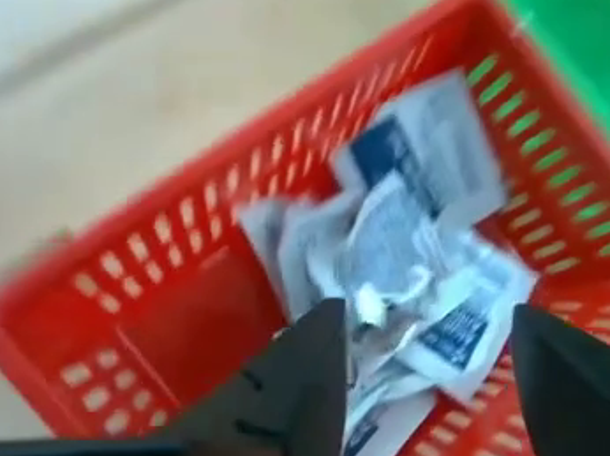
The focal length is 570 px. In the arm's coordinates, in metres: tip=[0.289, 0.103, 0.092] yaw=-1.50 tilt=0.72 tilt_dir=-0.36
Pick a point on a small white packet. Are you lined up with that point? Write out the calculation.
Small white packet: at (386, 426)
Going straight down, the gripper lands at: (327, 355)
Gap right in the image ≈ 0.016 m
Gap up in the image ≈ -0.022 m
Image right, in the arm's axes = (cos(yaw), sin(yaw)) = (cos(-1.50), sin(-1.50)) = (0.071, -0.997)
Image up, in the arm's axes = (-sin(yaw), cos(yaw)) = (0.997, 0.071)
Move = gap right × image right + gap up × image up = 0.016 × (0.071, -0.997) + (-0.022) × (0.997, 0.071) = (-0.021, -0.018) m
New position = tip + move = (0.289, 0.103) + (-0.021, -0.018) = (0.268, 0.085) m
Distance to move = √((-0.021)² + (-0.018)²) = 0.028 m
Lined up (within 0.02 m)? 0.028 ≥ 0.02, so no
